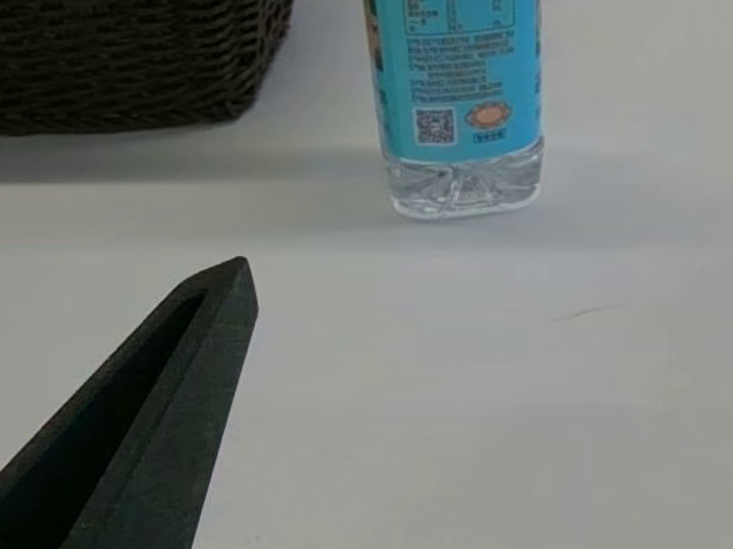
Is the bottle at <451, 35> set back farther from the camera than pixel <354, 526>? yes
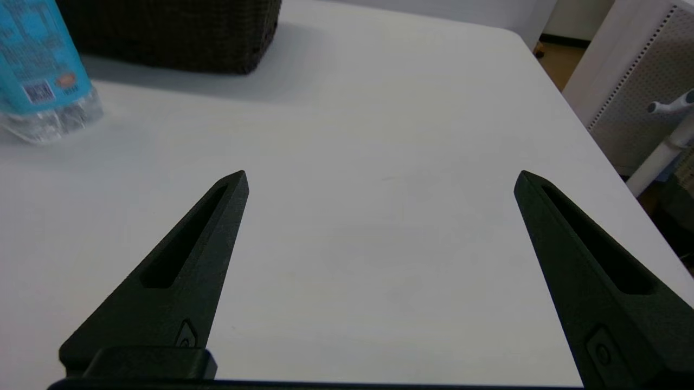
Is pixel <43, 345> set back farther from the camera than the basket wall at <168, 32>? no
